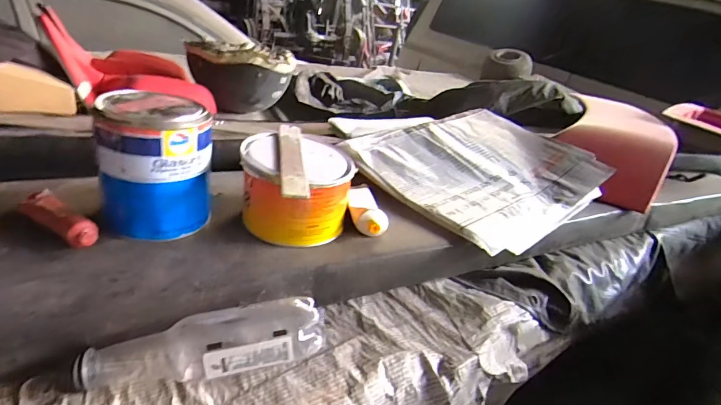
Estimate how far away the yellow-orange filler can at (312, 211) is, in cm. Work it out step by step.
Opposite edges: (242, 170), (356, 170)
Physical span ≈ 12.9 cm
Span in the image = 356 − 242 = 114 px
Focal length ≈ 400 px
Depth = focal length × physical span ÷ span in the image = 400 × 12.9 ÷ 114 = 45.3 cm
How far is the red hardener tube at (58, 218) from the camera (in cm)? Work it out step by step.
Opposite edges: (28, 196), (96, 241)
Physical span ≈ 7.9 cm
Span in the image = √((96 − 28)² + (241 − 196)²) = 82 px
Depth = focal length × physical span ÷ span in the image = 400 × 7.9 ÷ 82 = 38.5 cm
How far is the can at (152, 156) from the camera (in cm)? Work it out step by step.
Opposite edges: (152, 91), (152, 240)
Physical span ≈ 15.0 cm
Span in the image = 240 − 91 = 149 px
Depth = focal length × physical span ÷ span in the image = 400 × 15.0 ÷ 149 = 40.3 cm
